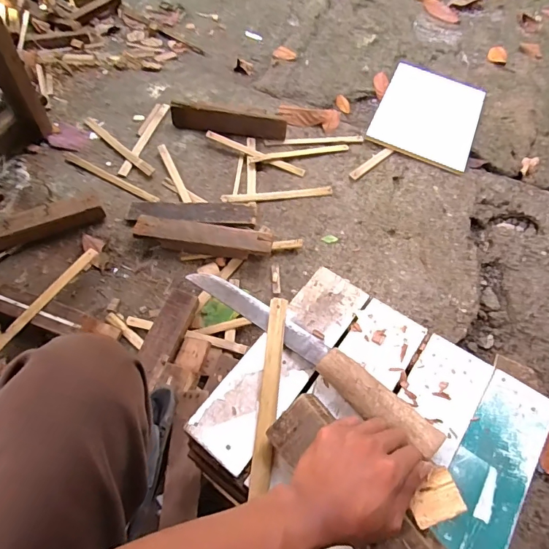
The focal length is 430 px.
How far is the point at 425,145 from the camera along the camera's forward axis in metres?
1.189

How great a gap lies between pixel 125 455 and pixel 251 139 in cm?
97.6

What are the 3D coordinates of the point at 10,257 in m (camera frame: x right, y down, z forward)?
(-0.603, -0.039, 0.972)

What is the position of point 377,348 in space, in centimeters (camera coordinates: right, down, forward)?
(13.2, 9.5, 54.3)

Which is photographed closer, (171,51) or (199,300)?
(199,300)

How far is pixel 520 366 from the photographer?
0.928 m

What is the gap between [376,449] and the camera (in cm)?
37.7

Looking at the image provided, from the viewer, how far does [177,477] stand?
0.696 metres

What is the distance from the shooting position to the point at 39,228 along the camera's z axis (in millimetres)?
967

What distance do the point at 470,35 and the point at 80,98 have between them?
1.343m

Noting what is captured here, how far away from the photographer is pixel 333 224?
105.2cm

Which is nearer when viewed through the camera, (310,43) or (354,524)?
(354,524)

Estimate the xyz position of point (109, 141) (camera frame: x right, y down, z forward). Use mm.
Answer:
(-443, -355, 1140)

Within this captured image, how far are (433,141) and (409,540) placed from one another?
1076 millimetres

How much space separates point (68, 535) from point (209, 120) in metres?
1.044

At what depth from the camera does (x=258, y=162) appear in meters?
1.134

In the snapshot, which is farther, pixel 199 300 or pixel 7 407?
pixel 199 300

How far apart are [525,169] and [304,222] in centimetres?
67.0

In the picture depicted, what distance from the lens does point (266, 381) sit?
0.503 meters

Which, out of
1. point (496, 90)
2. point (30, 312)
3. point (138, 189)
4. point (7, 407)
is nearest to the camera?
point (7, 407)

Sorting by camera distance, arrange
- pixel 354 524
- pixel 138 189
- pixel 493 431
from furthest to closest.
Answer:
1. pixel 138 189
2. pixel 493 431
3. pixel 354 524

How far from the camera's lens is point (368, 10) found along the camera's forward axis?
5.111 ft

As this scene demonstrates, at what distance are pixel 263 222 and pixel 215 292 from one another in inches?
18.58
